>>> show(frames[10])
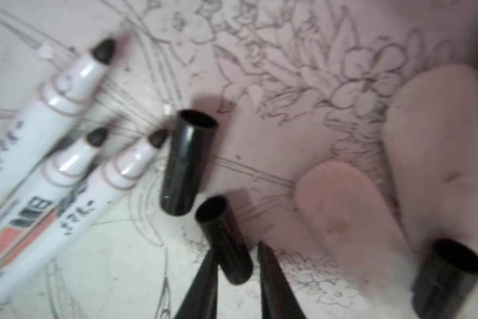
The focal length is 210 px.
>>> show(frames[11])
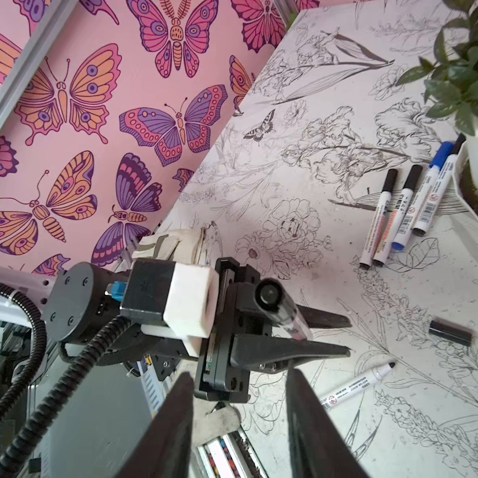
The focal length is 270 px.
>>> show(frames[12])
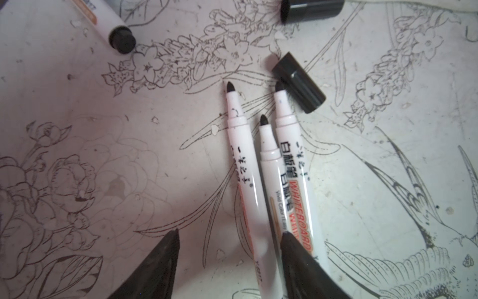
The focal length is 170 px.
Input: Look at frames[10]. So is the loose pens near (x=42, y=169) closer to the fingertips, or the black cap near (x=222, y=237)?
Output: black cap
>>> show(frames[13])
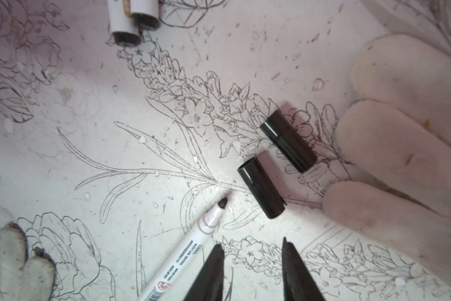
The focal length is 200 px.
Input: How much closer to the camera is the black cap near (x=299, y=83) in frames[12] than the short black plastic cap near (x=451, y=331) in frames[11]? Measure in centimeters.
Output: 17.5
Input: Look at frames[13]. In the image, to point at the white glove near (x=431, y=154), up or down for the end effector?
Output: up
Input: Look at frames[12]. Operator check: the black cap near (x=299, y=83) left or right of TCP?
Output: right
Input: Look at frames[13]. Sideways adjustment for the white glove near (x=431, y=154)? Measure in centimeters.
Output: right: 8.7
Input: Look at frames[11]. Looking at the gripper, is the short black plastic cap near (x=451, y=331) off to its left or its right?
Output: right
